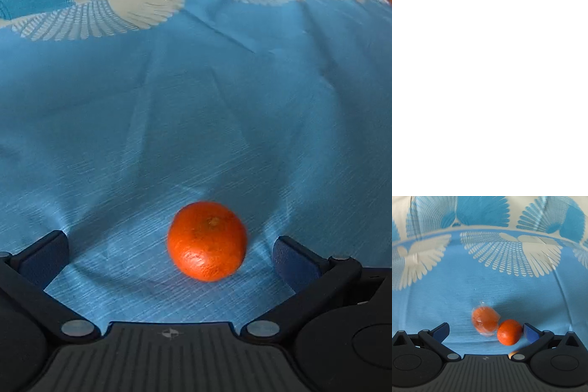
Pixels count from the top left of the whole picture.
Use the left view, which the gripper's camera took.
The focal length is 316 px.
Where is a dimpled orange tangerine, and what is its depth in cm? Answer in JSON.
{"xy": [207, 246], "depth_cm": 12.4}
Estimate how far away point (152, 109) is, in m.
0.23
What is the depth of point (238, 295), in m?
0.13
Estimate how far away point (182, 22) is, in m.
0.36
